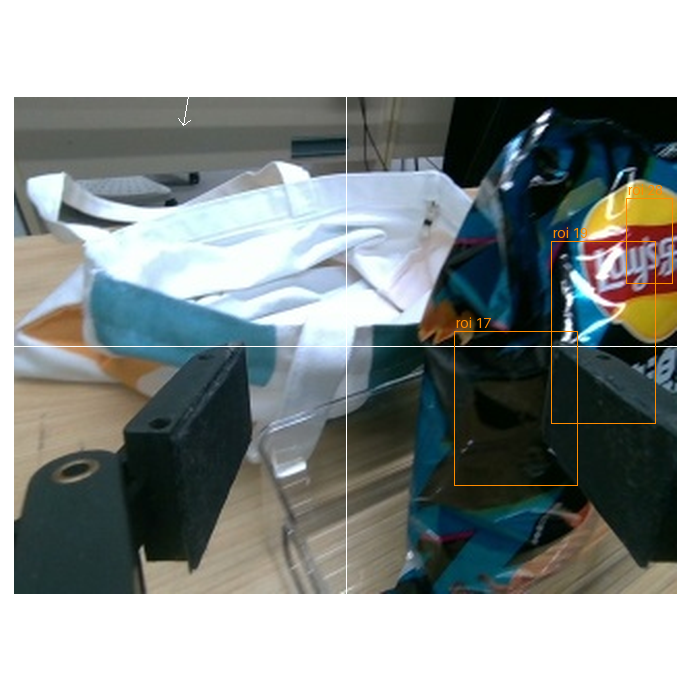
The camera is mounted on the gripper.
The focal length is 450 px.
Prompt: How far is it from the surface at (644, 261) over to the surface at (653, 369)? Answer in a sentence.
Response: As the crow flies, the surface at (644, 261) to the surface at (653, 369) is 1.4 inches.

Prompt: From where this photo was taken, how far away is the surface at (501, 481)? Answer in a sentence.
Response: Measured from the camera, the surface at (501, 481) is 6.2 inches away.

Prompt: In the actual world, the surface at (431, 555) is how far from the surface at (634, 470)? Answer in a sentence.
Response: Measured point to point, the surface at (431, 555) and the surface at (634, 470) are 4.8 inches apart.

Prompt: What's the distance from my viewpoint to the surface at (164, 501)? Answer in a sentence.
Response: The depth of the surface at (164, 501) is 2.7 inches.

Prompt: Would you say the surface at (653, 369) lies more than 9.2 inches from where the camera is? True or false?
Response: False.

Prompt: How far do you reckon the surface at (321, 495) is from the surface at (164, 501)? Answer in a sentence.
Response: A string stretched from the surface at (321, 495) to the surface at (164, 501) would measure 7.7 inches.

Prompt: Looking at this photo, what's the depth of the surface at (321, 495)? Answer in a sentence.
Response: As far as I can tell, the surface at (321, 495) is 10.0 inches from the camera.

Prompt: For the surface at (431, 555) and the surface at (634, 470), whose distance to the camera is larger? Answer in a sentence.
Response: Comparing how far the surface at (431, 555) and the surface at (634, 470) are from the camera, the farther is the surface at (431, 555).

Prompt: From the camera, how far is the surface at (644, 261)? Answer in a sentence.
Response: Looking through the camera, the surface at (644, 261) is about 5.8 inches away.

